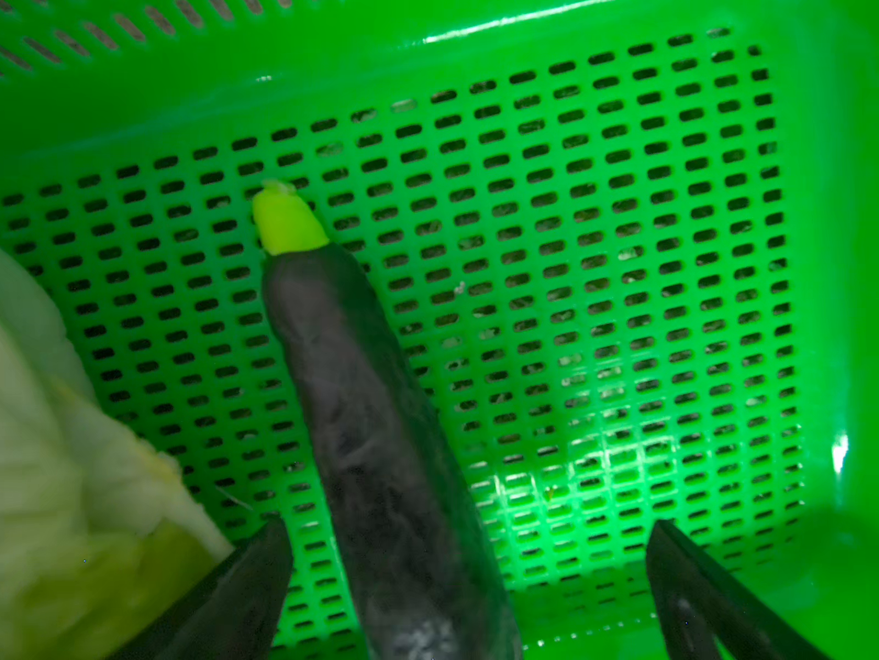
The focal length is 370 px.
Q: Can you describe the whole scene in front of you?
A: You are looking down into a bright green plastic basket with a slotted bottom. A long, dark vegetable with a yellow-green tip lies in it, and a pale green leafy vegetable is partly visible at the left. Your two dark gripper fingers reach in from the bottom edge, and light reflects off the shiny plastic.
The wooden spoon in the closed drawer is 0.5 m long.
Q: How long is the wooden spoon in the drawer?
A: 0.5 m
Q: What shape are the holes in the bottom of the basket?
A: Small rounded slots
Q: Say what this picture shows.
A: A long dark vegetable with a bright green end lies in a green plastic basket, with part of a pale leafy vegetable to its left.
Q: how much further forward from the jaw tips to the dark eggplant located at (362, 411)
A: Looks like 1.0 centimeters.
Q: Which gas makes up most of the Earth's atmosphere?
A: Nitrogen
